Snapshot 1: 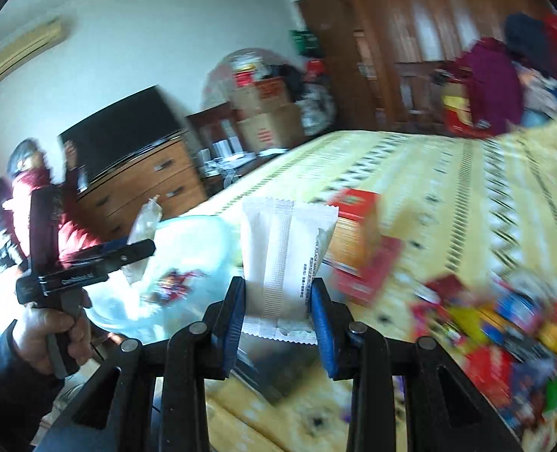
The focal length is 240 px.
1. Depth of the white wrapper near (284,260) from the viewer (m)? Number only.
0.112
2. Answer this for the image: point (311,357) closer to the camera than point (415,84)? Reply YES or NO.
YES
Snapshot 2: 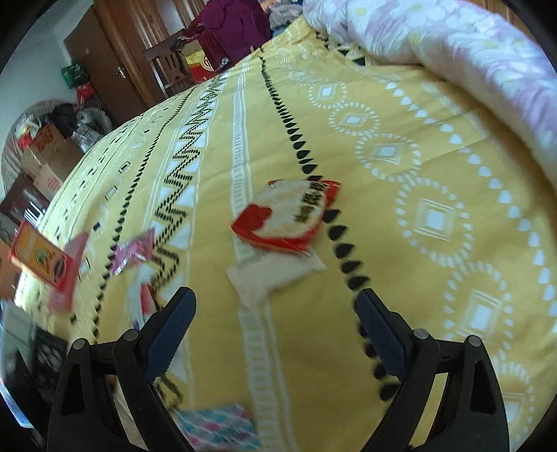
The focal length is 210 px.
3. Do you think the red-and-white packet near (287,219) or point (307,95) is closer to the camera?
red-and-white packet near (287,219)
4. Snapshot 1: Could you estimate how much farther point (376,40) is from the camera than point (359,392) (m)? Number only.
1.352
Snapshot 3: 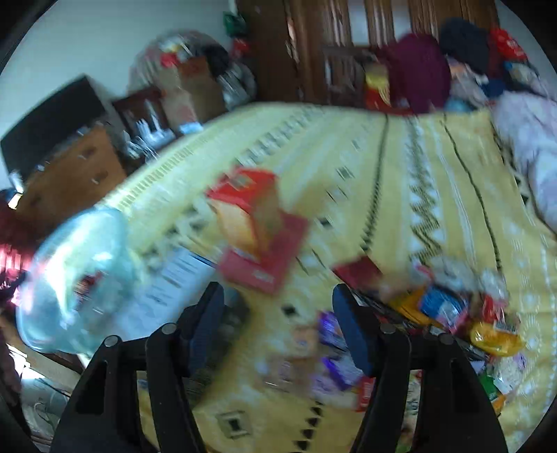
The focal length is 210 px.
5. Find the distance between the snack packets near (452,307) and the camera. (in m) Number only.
0.181
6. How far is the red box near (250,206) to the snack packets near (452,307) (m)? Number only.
0.285
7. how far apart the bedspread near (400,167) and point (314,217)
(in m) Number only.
0.339
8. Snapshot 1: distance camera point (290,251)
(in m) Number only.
0.112
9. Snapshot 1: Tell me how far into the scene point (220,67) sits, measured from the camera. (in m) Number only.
1.673
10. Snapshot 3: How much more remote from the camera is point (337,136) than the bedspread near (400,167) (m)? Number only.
0.171
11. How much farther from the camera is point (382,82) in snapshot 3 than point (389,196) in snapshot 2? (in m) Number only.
0.877
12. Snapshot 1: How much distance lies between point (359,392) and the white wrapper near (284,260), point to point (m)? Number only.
0.071
